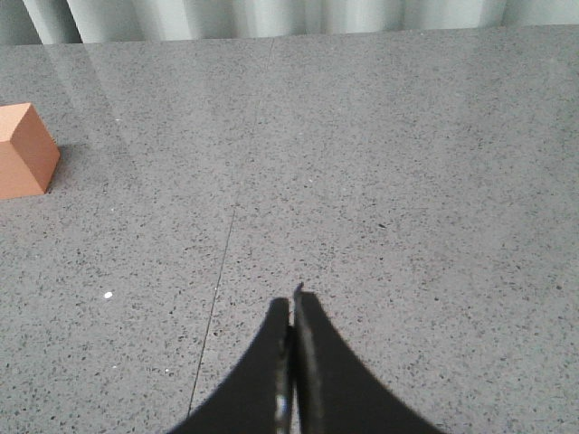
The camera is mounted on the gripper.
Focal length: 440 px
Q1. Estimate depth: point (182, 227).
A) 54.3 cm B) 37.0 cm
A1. B) 37.0 cm

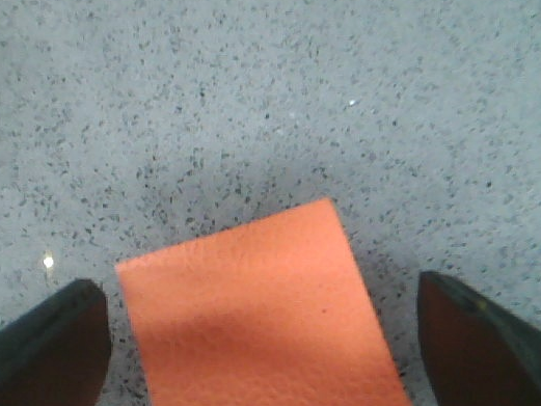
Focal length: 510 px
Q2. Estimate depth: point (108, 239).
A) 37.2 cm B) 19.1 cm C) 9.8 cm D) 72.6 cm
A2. B) 19.1 cm

